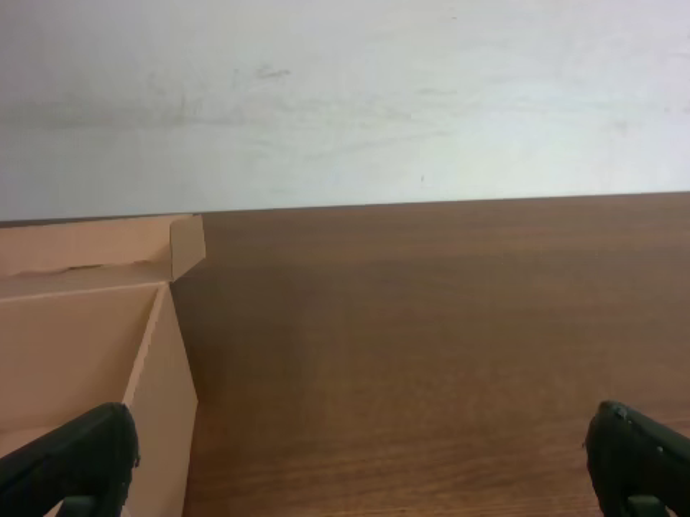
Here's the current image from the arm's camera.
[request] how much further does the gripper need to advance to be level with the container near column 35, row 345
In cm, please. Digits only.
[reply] 15.7
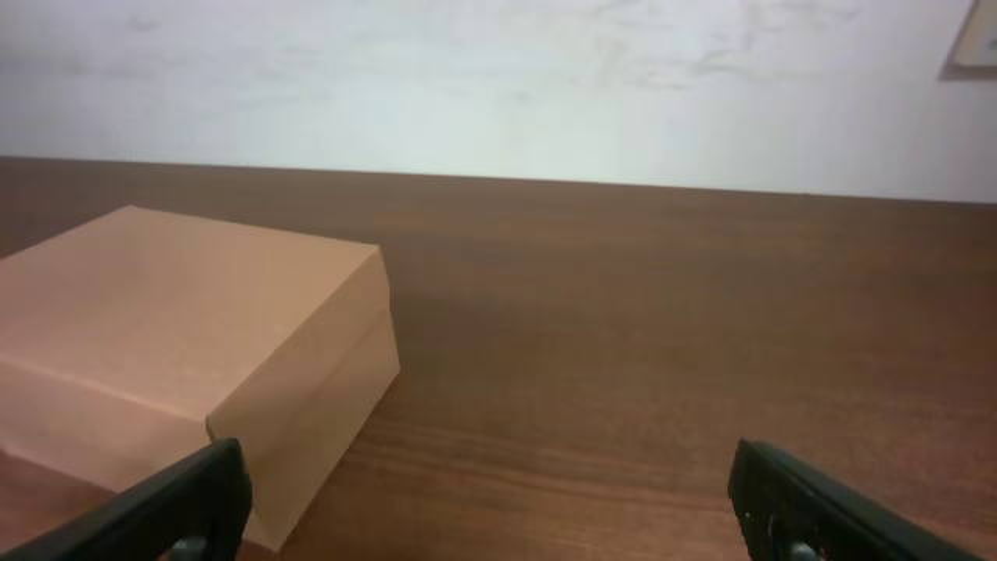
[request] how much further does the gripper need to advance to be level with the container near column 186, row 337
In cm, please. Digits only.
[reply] 12.1
